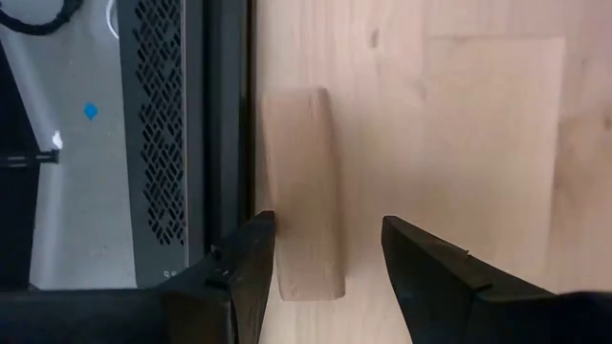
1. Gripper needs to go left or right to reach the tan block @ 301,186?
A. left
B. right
A.
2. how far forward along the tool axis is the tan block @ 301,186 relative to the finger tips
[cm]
0.8 cm
